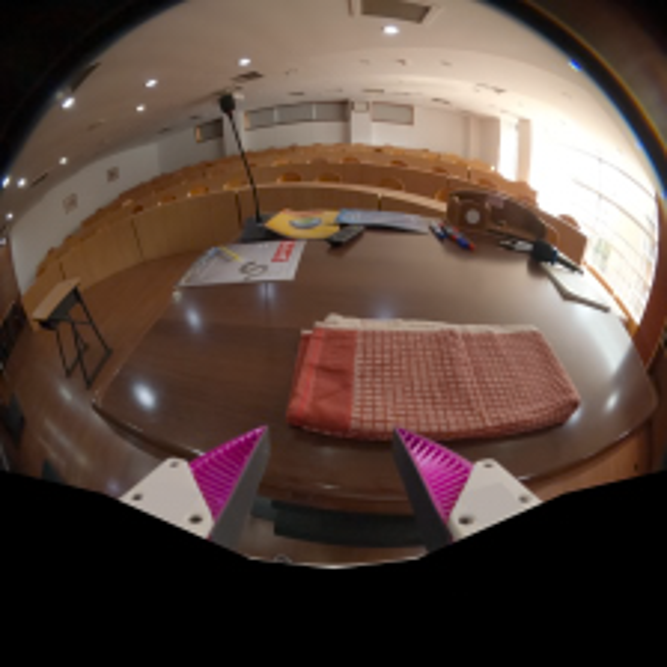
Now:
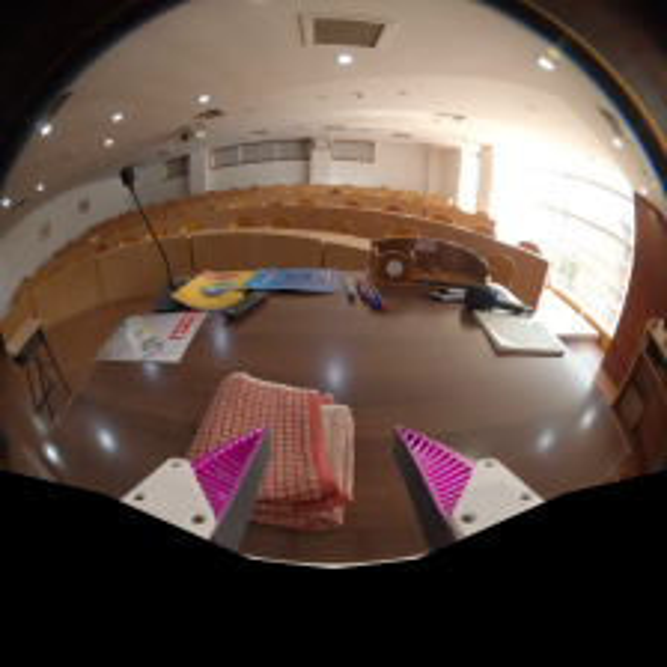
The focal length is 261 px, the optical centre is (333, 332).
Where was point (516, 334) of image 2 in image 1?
[577, 286]
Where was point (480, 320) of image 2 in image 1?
[547, 269]
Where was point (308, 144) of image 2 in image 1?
[346, 105]
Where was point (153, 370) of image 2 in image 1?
[263, 288]
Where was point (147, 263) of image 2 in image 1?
[190, 219]
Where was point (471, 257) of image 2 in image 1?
[532, 217]
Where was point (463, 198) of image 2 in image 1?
[503, 166]
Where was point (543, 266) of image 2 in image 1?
[582, 241]
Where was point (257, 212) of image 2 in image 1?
[303, 169]
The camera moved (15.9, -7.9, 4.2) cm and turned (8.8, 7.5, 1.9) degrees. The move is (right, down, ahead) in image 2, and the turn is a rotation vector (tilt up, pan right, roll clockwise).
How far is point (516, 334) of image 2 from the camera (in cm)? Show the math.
In image 1: (577, 286)
Lens distortion: too large to triangulate
Estimated depth ~ 55.0 cm
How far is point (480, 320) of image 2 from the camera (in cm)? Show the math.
In image 1: (547, 269)
Lens distortion: too large to triangulate
Estimated depth ~ 60.5 cm
